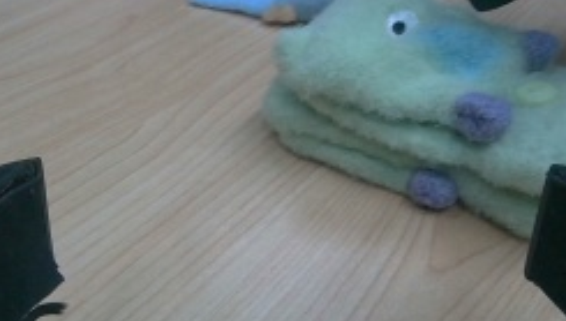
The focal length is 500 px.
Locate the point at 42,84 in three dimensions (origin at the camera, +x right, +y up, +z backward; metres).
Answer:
(-0.120, 0.038, -0.242)

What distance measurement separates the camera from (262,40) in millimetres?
267

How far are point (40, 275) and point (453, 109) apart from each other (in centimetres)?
12.3

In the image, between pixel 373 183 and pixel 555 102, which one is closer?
pixel 555 102

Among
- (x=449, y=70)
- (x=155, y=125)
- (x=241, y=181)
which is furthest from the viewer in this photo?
(x=155, y=125)

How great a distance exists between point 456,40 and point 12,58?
22.7 cm

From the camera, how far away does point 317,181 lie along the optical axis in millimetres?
184

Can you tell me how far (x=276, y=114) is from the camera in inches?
7.41

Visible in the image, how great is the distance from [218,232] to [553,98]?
0.112 metres

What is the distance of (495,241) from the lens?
162 mm

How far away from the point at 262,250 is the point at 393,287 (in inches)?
1.63

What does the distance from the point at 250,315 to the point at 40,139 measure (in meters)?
0.127

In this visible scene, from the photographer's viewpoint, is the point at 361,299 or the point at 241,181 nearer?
the point at 361,299

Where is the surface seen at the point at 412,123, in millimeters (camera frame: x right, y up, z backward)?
(41, 12, -165)

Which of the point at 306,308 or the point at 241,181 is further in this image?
the point at 241,181

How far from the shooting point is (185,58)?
256 millimetres

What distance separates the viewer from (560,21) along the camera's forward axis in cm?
27.1

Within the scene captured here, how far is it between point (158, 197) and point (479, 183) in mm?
108

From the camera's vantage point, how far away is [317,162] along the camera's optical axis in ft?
0.632

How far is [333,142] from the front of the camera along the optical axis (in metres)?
0.184

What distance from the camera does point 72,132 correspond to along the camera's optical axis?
8.31 inches

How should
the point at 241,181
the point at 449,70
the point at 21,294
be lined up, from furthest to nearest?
the point at 241,181 > the point at 449,70 > the point at 21,294

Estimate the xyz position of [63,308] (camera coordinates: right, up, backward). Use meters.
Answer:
(-0.066, -0.044, -0.144)
